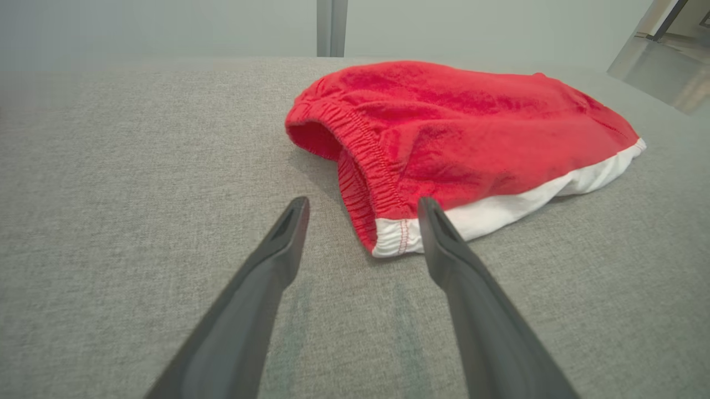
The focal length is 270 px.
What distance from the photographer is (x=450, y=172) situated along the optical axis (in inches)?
6.00

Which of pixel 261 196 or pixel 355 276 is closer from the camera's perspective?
pixel 355 276

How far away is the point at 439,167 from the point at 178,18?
0.643 metres

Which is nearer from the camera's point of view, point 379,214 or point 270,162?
point 379,214

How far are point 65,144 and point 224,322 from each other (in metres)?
0.223

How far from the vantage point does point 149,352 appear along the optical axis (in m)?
0.109

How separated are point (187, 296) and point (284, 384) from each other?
0.198 feet

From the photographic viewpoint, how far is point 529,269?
0.154m

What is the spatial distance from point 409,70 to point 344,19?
53.9cm

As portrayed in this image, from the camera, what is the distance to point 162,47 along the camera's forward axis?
55.1 centimetres

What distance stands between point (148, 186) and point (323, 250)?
4.60 inches

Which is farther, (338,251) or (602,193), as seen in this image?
(602,193)

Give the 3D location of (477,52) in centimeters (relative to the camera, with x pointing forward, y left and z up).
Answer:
(76.1, -34.9, 39.1)

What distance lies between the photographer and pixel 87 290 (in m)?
0.120

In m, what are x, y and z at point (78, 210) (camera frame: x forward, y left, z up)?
(0.147, 0.157, -0.012)

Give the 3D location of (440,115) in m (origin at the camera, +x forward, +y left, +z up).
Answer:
(0.172, -0.054, 0.047)

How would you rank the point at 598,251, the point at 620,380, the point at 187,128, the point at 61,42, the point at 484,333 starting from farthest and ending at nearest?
the point at 61,42
the point at 187,128
the point at 598,251
the point at 620,380
the point at 484,333

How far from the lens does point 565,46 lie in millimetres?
816

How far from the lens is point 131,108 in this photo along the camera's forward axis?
0.219 m

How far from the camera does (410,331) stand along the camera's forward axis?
0.417ft

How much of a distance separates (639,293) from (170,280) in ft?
0.865

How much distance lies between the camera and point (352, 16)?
624mm

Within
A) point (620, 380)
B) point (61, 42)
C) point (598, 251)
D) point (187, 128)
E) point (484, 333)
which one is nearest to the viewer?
point (484, 333)
